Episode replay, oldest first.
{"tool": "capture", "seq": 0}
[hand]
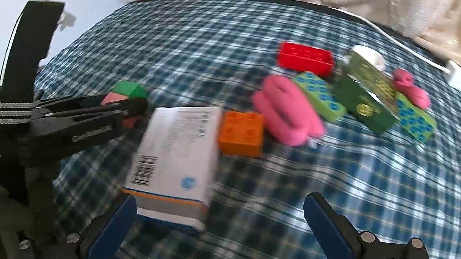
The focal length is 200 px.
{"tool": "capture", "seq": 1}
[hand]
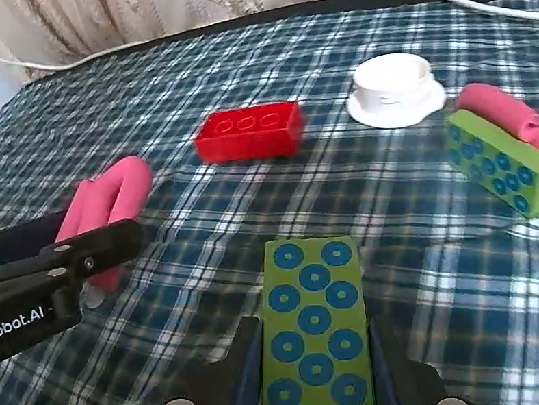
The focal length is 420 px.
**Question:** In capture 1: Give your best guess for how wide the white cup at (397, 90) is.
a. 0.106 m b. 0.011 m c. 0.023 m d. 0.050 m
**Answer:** d

